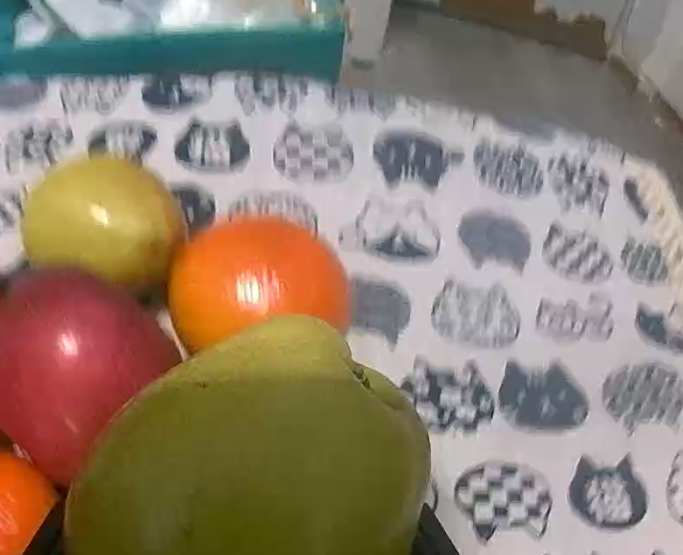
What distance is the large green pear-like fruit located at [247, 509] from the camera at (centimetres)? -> roughly 7.0 centimetres
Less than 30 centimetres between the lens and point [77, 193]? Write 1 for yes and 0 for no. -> 1
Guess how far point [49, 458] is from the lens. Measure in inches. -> roughly 5.2 inches
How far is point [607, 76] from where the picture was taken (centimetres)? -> roughly 145.7 centimetres
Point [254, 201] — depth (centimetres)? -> roughly 26.6 centimetres
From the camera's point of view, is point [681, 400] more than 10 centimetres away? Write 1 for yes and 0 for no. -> 1
